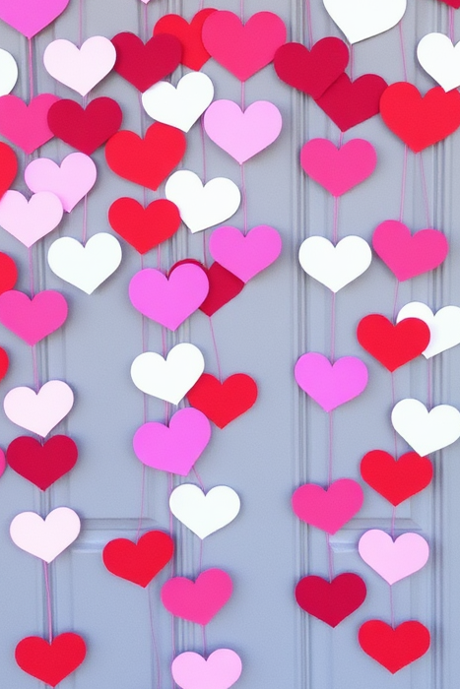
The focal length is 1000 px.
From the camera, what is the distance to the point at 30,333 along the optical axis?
147cm

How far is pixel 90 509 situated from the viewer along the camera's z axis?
155 cm

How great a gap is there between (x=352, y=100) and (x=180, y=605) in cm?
80

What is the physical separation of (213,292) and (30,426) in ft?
1.12

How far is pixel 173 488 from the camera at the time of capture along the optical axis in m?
1.54

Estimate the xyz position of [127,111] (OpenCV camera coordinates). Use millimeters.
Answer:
(-150, -341, 1431)

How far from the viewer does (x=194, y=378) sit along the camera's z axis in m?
1.49

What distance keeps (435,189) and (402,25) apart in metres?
0.24

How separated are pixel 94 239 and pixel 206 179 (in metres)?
0.19

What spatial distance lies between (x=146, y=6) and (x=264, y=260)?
406mm

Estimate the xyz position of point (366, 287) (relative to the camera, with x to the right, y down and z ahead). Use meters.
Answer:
(0.20, -0.09, 1.48)

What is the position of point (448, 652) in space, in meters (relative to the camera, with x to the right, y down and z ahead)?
(0.34, 0.47, 1.58)

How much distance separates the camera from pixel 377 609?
5.16 ft

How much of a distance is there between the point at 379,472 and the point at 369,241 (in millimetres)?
347

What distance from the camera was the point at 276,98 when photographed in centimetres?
143

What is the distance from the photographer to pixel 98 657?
1591 mm

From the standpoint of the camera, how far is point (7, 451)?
1522 mm

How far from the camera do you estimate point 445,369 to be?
1.51 m
